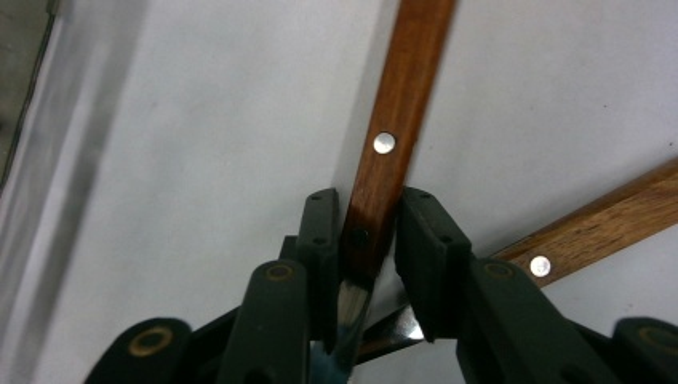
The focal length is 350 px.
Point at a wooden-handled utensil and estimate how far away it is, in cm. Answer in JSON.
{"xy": [390, 120], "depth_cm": 8.6}
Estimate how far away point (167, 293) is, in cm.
11.1
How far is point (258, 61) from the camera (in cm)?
10.7
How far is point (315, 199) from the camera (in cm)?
9.2
